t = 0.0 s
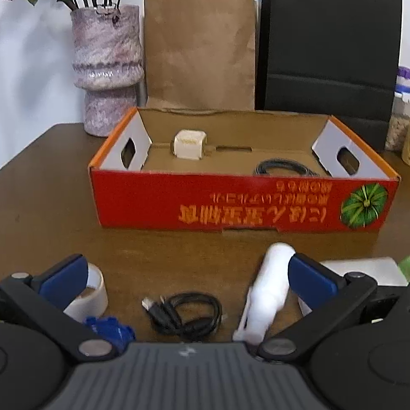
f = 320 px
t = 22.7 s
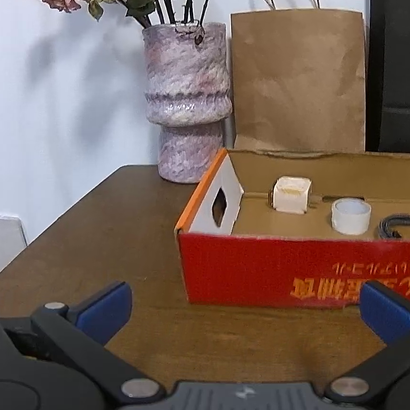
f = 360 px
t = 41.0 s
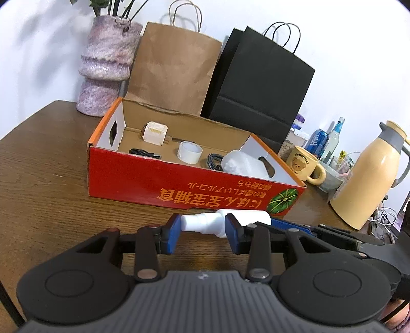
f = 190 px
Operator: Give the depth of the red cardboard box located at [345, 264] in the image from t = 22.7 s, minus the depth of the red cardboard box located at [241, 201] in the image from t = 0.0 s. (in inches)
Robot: -1.8
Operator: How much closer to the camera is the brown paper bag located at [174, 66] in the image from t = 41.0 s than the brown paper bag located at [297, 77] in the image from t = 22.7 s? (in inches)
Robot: 3.6
